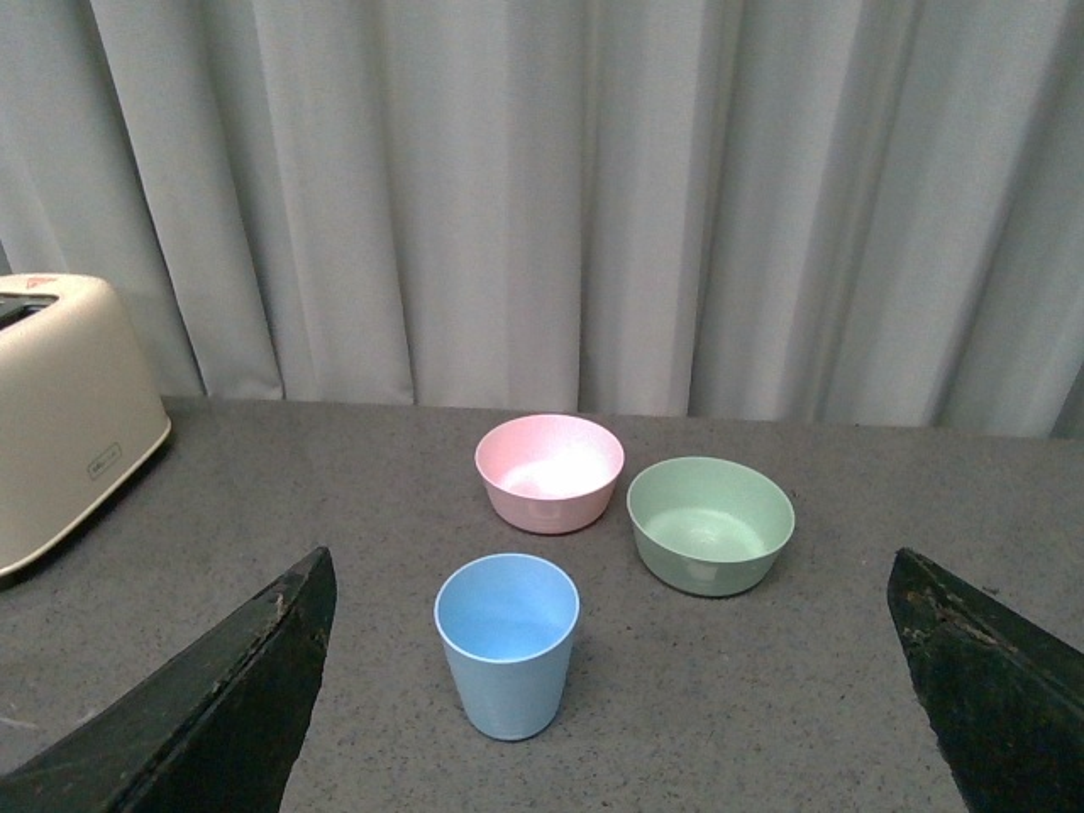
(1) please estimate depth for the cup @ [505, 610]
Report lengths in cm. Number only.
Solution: 41.0
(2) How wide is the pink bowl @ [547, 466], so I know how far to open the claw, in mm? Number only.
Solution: 115
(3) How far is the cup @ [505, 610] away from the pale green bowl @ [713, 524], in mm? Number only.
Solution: 206
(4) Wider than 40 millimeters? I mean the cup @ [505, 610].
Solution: Yes
